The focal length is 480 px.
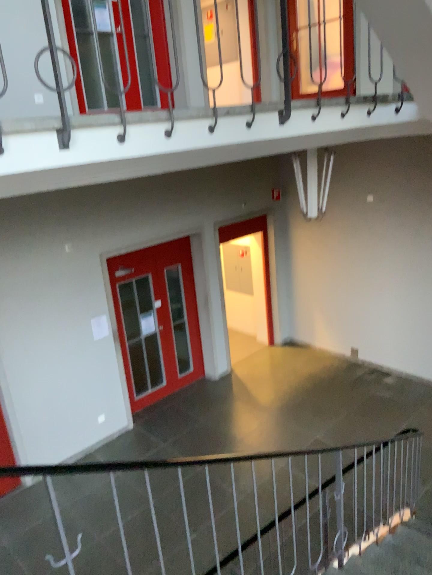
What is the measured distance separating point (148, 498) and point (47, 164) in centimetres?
151

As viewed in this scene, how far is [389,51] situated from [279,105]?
687 millimetres

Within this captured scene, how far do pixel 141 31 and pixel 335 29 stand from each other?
1483mm

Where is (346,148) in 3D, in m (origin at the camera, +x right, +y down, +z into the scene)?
(1.25, -1.27, 4.60)

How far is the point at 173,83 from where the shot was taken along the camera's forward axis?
2.41 m

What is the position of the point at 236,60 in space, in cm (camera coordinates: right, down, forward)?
(12, -120, 262)

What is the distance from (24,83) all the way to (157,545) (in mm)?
2396

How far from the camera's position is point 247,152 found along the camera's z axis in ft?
9.66

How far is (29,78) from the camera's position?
1938 millimetres

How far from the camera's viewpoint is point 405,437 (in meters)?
4.05

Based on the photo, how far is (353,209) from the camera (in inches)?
192

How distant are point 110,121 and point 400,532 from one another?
12.5 ft

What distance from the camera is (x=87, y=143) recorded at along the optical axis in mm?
2230

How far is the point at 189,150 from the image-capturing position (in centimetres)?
256

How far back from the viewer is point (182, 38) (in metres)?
2.36

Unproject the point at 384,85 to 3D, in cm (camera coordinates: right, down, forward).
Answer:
(123, -142, 350)

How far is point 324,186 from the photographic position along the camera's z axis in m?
4.81
